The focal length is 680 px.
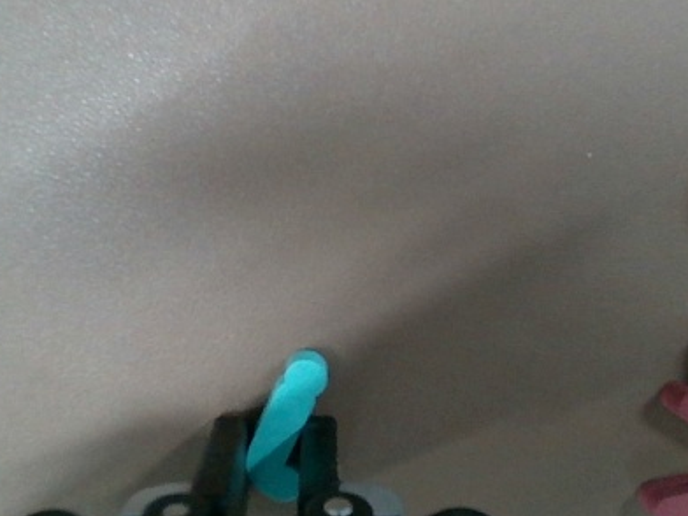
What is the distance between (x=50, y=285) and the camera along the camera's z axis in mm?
150

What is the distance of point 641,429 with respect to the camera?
0.569 feet

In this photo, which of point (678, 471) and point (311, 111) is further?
point (678, 471)

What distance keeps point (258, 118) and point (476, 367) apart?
78 millimetres

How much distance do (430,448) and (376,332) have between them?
0.105 ft

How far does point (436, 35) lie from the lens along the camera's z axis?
0.150 metres

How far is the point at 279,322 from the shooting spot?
0.158m

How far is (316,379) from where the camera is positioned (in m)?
0.153

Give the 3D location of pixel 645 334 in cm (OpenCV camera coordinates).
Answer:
(7.3, 1.8, 16.9)

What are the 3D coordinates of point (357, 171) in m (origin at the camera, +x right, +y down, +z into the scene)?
(0.003, -0.020, 0.153)

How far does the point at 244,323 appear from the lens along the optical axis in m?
0.157

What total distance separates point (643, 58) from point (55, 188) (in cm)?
13.7

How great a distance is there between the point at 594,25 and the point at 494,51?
24 mm

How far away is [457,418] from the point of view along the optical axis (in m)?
0.168

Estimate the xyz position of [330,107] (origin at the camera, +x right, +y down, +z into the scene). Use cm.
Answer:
(-0.3, -3.4, 15.0)

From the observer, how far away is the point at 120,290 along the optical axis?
15.2 cm

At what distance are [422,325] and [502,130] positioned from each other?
0.160 feet

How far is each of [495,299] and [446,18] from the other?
6.6 cm

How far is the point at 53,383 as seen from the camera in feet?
0.507

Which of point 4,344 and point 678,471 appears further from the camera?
point 678,471

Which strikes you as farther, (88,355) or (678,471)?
(678,471)
